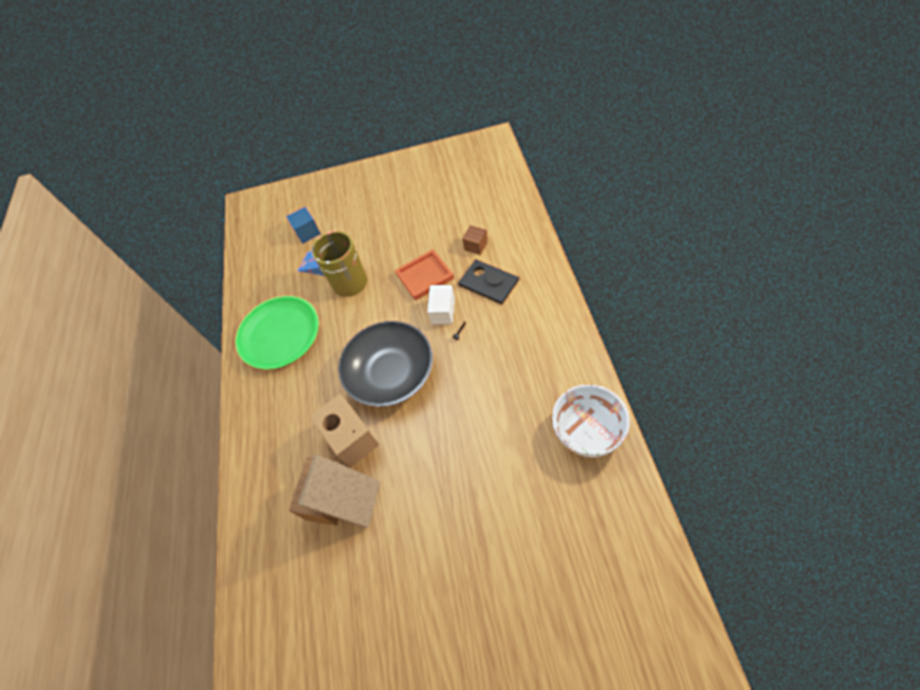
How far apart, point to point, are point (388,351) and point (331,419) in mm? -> 143
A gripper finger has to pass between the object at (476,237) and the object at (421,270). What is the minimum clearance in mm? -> 44
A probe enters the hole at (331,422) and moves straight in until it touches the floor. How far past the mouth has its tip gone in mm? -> 36
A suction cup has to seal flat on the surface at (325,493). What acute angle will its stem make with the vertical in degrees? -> 56
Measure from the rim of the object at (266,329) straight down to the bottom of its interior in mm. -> 12
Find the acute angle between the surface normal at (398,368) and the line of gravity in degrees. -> 0
